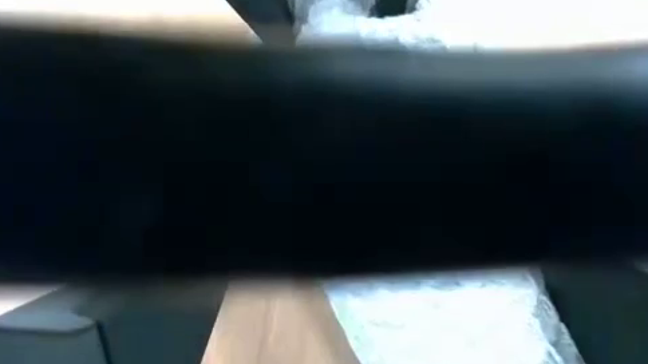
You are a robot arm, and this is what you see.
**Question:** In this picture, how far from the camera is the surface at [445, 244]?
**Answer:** 10.0 cm

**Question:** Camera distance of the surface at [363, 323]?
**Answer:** 10.5 cm

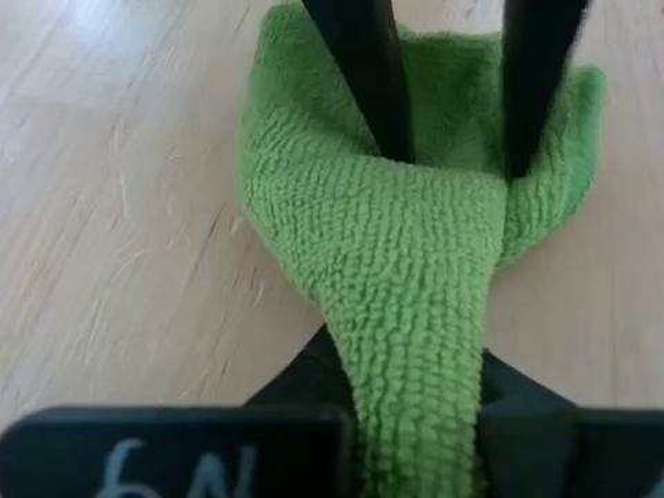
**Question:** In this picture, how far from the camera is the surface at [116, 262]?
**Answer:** 12.8 cm

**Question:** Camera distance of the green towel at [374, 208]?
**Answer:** 8.4 cm

